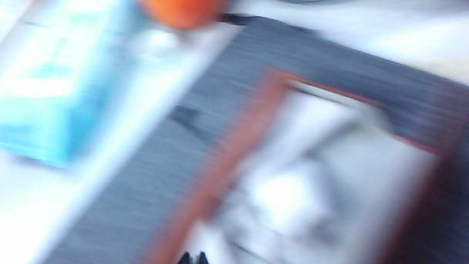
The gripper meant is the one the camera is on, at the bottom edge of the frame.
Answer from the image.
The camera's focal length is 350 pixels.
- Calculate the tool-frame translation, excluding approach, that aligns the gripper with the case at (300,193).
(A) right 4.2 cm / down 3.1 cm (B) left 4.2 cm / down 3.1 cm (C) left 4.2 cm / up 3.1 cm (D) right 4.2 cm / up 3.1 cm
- (A) right 4.2 cm / down 3.1 cm
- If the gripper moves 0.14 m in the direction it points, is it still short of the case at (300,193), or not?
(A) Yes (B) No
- (B) No
